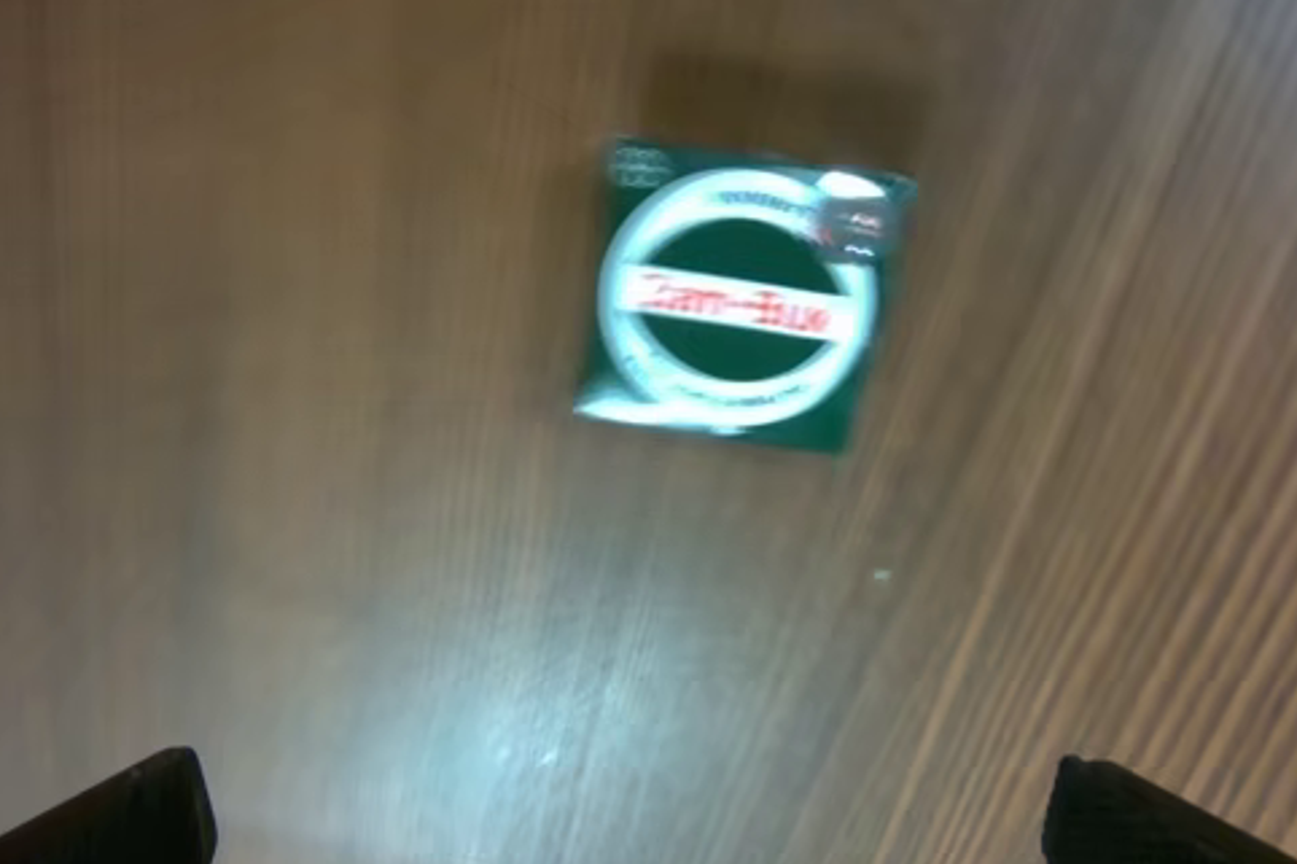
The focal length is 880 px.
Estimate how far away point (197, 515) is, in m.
0.263
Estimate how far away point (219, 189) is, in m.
0.226
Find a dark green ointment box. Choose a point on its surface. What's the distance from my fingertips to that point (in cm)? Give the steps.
Where the fingertips would meet: at (649, 794), depth: about 9.5 cm
Dark green ointment box: at (752, 238), depth: about 18.5 cm
Ahead = object depth - fingertip depth = 18.5 - 9.5 = 9.0 cm
Right of the fingertips: about 2.2 cm
Down from the fingertips: about -8.5 cm
Distance = sqrt(ahead^2 + right^2 + down^2) = sqrt(9.0^2 + 2.2^2 + (-8.5)^2) = 12.6 cm
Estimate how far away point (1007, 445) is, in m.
0.221
